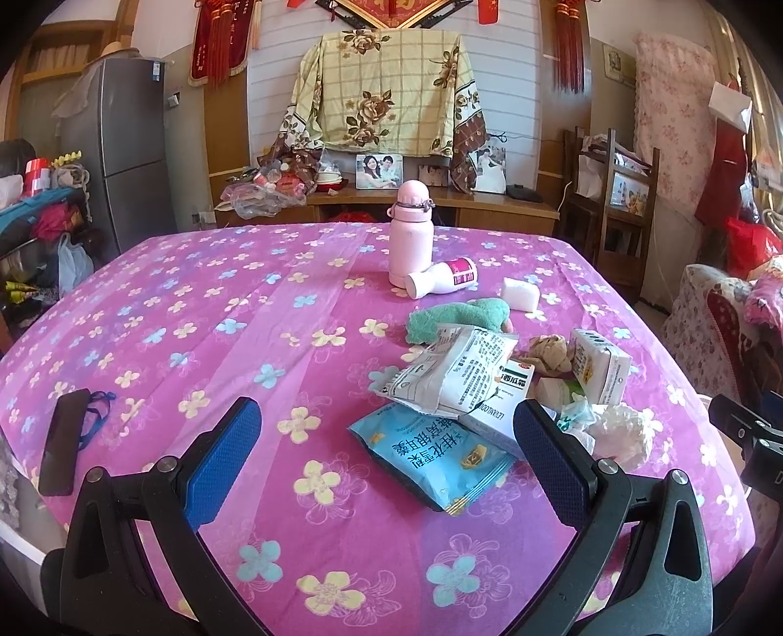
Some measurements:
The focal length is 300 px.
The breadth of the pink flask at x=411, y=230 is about 6.7 centimeters.
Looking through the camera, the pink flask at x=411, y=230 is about 43.1 centimeters away.
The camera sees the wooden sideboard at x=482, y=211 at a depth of 137.9 centimeters.
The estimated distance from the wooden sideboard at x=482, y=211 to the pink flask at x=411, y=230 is 112.1 centimeters.
